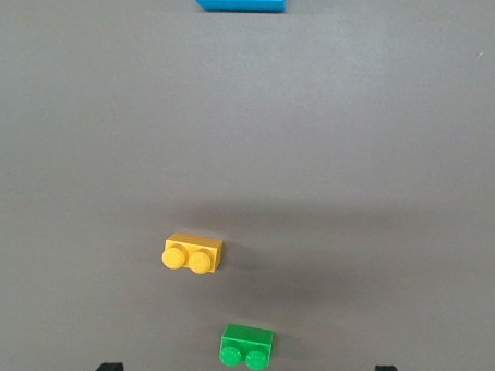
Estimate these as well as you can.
So if the yellow block at <193, 252> were to go to where the green brick at <246, 345> is, what's that move in the camera's left/right, up/down and forward/back? Measure in inches. A rough figure will do.
=> Right 2 inches, down 5 inches, forward 1 inch.
Is the green brick at <246, 345> less wide than 1 inch?
=> No.
